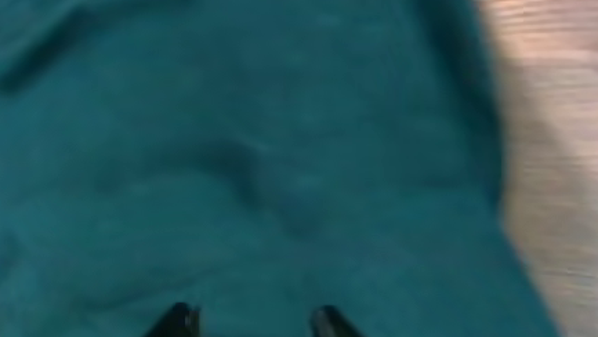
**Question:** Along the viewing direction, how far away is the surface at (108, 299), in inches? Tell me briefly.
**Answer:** The range from the camera to the surface at (108, 299) is 10.0 inches.

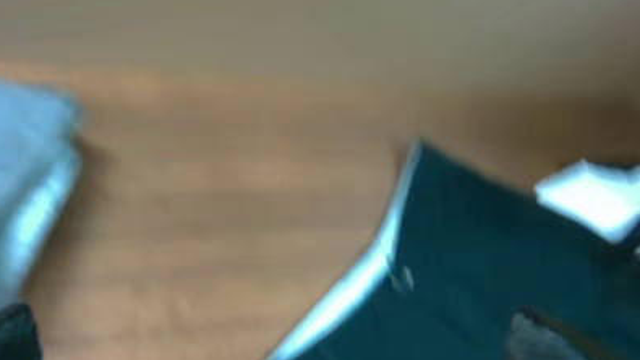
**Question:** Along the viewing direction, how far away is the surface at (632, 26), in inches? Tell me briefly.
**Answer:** The range from the camera to the surface at (632, 26) is 31.5 inches.

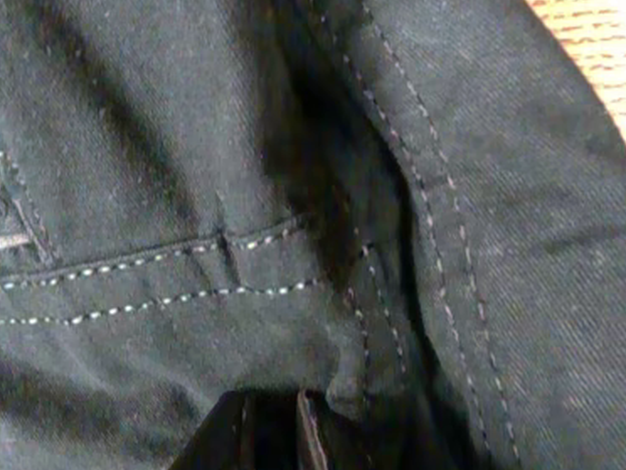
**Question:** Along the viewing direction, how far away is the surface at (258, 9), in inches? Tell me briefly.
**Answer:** The range from the camera to the surface at (258, 9) is 3.6 inches.

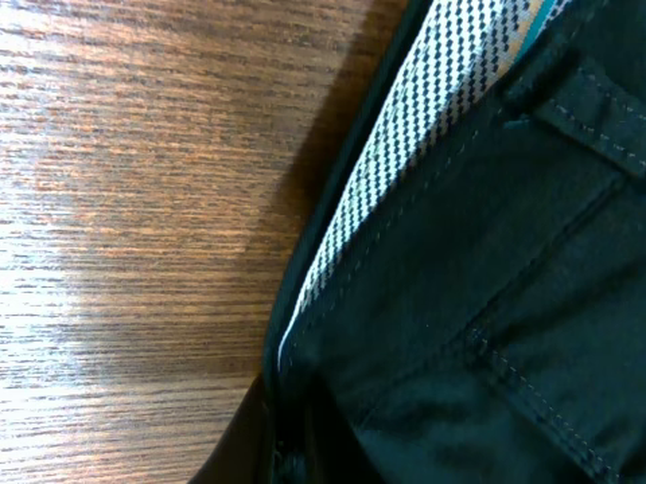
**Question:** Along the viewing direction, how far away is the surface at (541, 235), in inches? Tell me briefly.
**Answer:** The range from the camera to the surface at (541, 235) is 3.8 inches.

